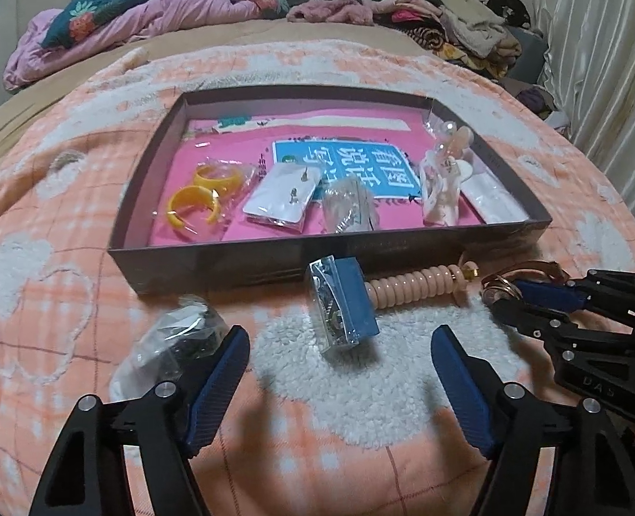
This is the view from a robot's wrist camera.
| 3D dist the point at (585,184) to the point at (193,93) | 21.9 in |
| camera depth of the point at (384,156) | 10.2 in |
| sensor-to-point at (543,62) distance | 44.6 in |
